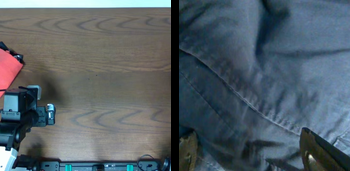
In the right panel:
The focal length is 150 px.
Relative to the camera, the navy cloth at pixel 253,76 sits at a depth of 0.110 m.
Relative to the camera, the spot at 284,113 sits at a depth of 0.120 m.
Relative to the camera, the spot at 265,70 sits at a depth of 0.116 m.
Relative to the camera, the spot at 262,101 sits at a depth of 0.113 m.
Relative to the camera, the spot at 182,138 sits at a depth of 0.074 m.
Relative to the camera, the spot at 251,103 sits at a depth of 0.108 m.
